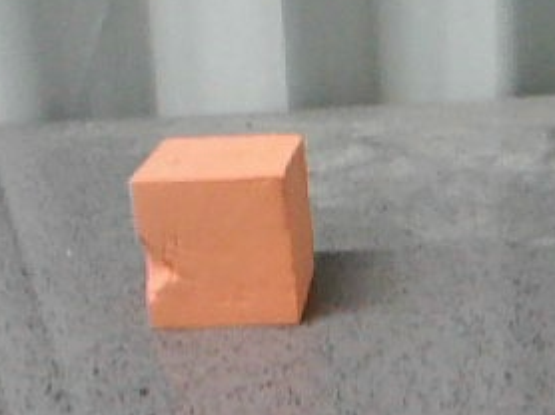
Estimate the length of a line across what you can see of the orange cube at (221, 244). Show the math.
Physical span ≈ 8.1 cm
Edges: (219, 136), (224, 324)
Apparent span = sqrt((224 - 219)^2 + (324 - 136)^2) = 188 px
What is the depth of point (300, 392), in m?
0.341
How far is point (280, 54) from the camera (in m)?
0.713
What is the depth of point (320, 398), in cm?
33.5
